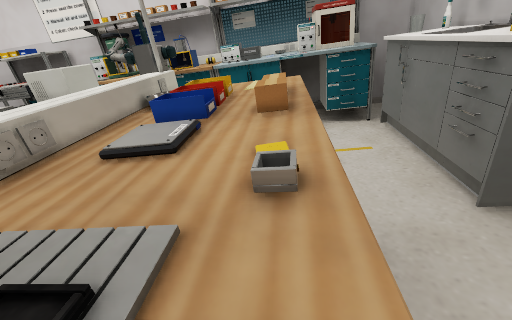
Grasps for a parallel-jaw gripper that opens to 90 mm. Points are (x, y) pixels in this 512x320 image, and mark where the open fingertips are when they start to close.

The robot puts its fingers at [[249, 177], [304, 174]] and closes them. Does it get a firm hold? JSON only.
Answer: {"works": true}

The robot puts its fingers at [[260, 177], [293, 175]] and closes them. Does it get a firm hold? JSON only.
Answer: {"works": false, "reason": "too_narrow"}

